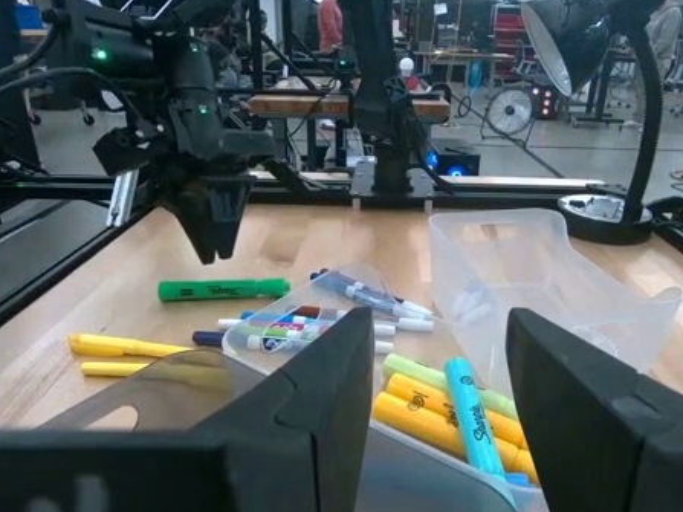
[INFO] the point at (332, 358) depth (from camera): 8cm
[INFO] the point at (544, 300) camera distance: 48cm
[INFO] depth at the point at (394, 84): 67cm
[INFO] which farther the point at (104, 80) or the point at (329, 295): the point at (329, 295)
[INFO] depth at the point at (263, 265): 58cm
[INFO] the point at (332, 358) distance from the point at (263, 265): 51cm
